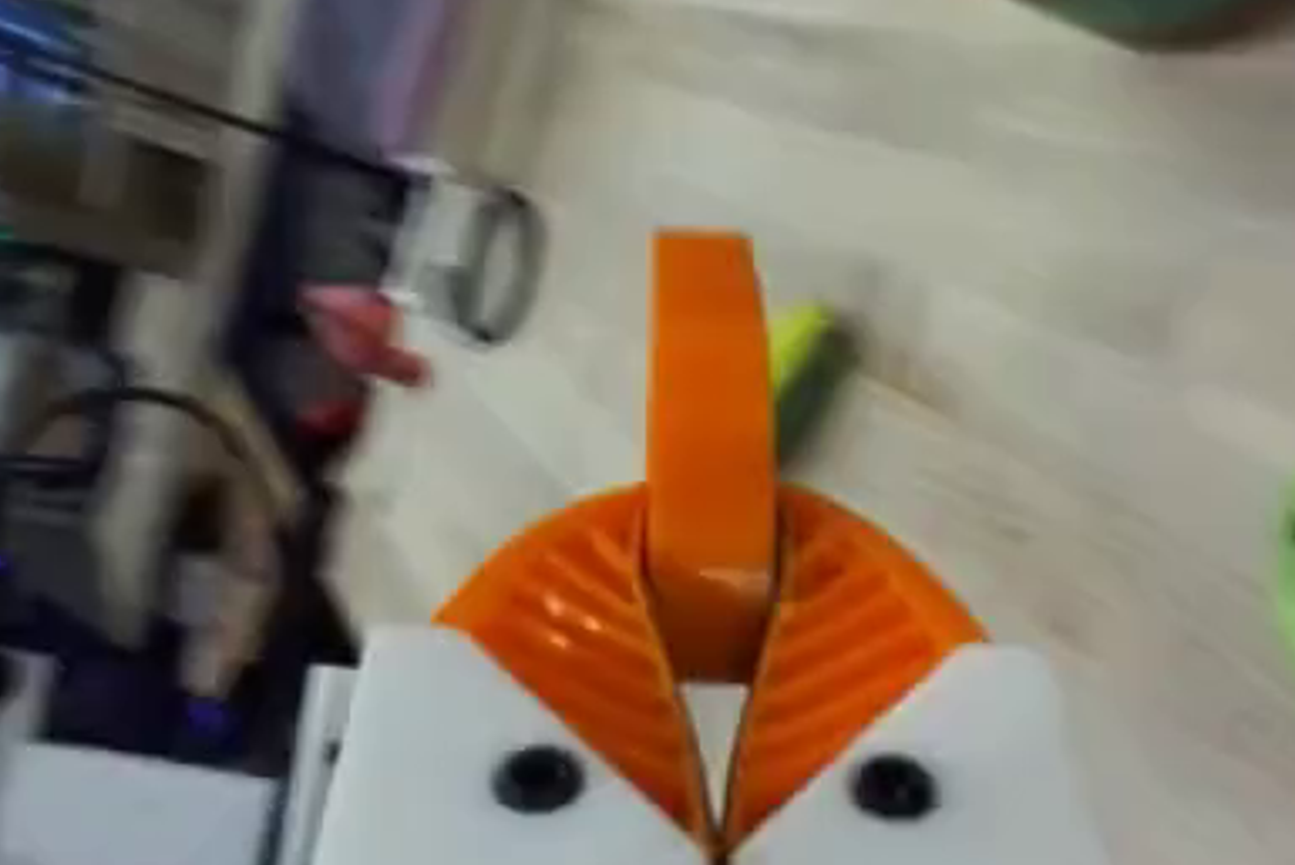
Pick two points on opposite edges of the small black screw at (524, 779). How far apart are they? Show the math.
True size ~ 1.1 cm
Opposite edges: (492, 779), (583, 779)
Size in pixels = 583 - 492 = 91 px
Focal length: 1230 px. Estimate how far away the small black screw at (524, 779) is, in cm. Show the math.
Depth = focal length * true size / size in pixels = 1230 * 1.1 / 91 = 14.9 cm
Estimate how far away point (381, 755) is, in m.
0.151
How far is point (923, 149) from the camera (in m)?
0.499
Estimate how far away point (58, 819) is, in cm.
39.8
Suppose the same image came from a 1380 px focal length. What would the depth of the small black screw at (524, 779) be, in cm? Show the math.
Depth = focal length * true size / size in pixels = 1380 * 1.1 / 91 = 16.7 cm
